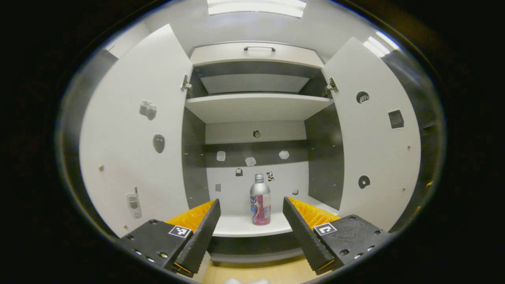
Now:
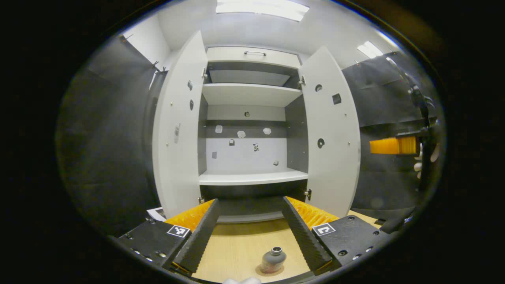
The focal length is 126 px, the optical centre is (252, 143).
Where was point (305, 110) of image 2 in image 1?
[340, 128]
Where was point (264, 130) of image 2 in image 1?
[280, 154]
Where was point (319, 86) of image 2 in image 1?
[364, 94]
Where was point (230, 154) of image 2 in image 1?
[237, 186]
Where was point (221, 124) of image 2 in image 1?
[223, 149]
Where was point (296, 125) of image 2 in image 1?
[324, 147]
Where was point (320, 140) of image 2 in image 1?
[363, 178]
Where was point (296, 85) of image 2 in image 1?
[321, 92]
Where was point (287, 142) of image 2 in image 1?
[309, 167]
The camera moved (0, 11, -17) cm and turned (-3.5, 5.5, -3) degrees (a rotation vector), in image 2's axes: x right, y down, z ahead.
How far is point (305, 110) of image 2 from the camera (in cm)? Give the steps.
In image 1: (340, 128)
Lens distortion: too large to triangulate
Depth by eye ~ 51.9 cm
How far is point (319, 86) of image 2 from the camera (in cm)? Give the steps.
In image 1: (364, 94)
Lens distortion: too large to triangulate
Depth by eye ~ 39.1 cm
